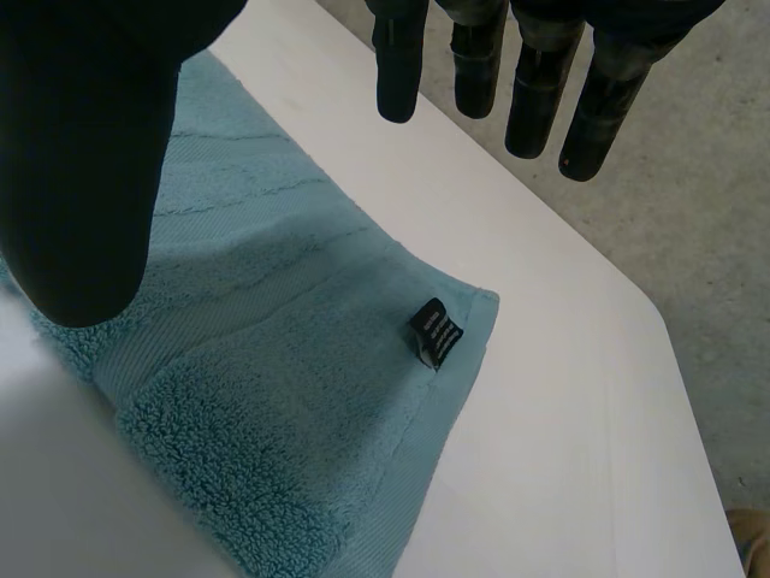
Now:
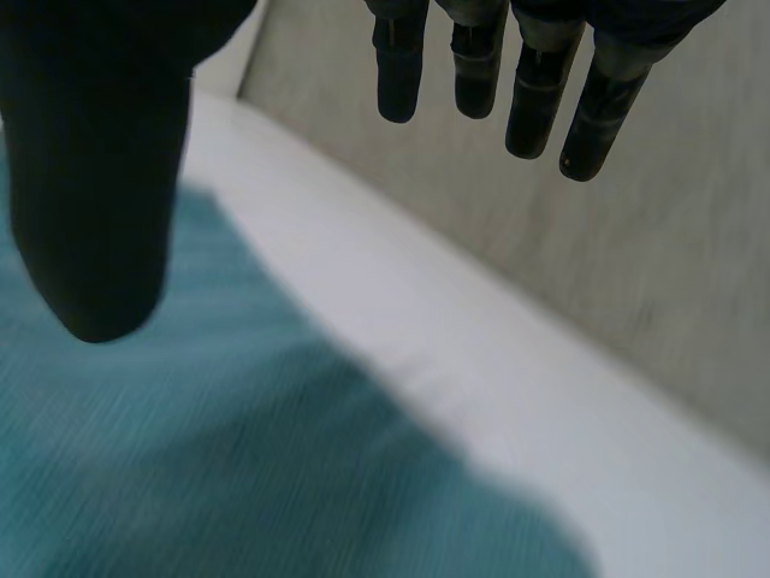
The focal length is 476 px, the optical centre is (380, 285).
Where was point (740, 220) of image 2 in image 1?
out of view
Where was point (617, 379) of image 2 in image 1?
[423, 108]
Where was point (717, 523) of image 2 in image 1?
[460, 189]
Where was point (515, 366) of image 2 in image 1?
[313, 60]
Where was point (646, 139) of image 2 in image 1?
out of view
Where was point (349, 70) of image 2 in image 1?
out of view
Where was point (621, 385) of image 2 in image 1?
[424, 111]
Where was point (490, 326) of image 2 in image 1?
[300, 33]
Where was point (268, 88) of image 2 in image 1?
out of view
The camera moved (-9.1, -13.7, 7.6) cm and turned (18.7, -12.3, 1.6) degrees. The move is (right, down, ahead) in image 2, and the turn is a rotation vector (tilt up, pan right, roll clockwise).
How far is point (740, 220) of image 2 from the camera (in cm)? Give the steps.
In image 1: out of view, so can't triangulate
Estimated depth ≈ 52.2 cm
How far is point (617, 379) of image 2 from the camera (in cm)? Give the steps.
In image 1: (423, 108)
Lens distortion: small
Without the rotation = (423, 108) rotated by (-18.7, 12.3, -1.6) degrees = (521, 265)
Parallax in y = 265 - 379 = -114 px
Pixels from centre = 265 - 285 = -20 px
Depth = (focal length × move down - pixels from centre × move ahead) / parallax = (476 × (-13.7) - (-20) × 7.6) / (-114) = (-6521.2 - (-152)) / (-114) = -6369.2 / (-114) = 55.9 cm
